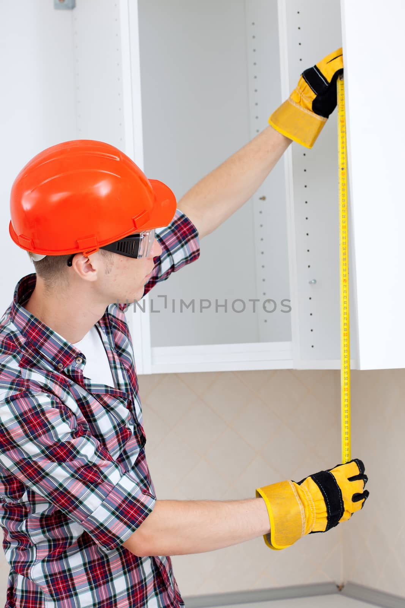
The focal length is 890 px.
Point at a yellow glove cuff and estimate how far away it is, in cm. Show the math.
Location: (291, 512)
Opposite edges: (274, 550), (306, 480)
Span in the image = √((306 - 274)² + (550 - 480)²) = 77 px
Actual span ≈ 13.1 cm
Distance = focal length · actual span / span in the image = 890 · 13.1 / 77 = 151.4 cm
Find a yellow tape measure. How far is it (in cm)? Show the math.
Location: (344, 278)
Opposite edges: (341, 78), (347, 461)
Span in the image = √((347 - 341)² + (461 - 78)²) = 383 px
Actual span ≈ 72.0 cm
Distance = focal length · actual span / span in the image = 890 · 72.0 / 383 = 167.3 cm
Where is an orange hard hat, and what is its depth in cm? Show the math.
Location: (84, 200)
Opposite edges: (10, 207), (171, 191)
Span in the image = √((171 - 10)² + (207 - 191)²) = 162 px
Actual span ≈ 27.3 cm
Distance = focal length · actual span / span in the image = 890 · 27.3 / 162 = 150.0 cm
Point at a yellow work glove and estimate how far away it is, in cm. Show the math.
Location: (312, 502)
Opposite edges: (264, 535), (366, 477)
Span in the image = √((366 - 264)² + (535 - 477)²) = 117 px
Actual span ≈ 20.3 cm
Distance = focal length · actual span / span in the image = 890 · 20.3 / 117 = 154.4 cm
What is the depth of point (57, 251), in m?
1.51
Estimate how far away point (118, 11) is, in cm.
194.7
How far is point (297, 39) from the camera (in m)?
1.88
